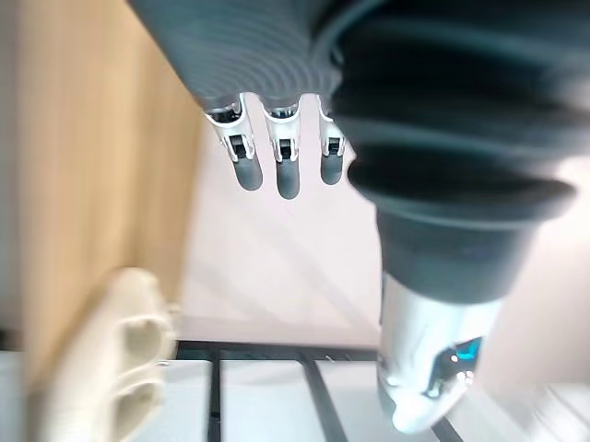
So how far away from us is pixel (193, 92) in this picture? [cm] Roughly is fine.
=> 7
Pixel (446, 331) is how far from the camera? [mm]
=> 64
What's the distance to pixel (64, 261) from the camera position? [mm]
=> 207
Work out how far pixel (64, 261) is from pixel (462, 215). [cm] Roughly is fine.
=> 26
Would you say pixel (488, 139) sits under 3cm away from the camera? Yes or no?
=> no
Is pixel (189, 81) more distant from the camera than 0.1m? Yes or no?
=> no
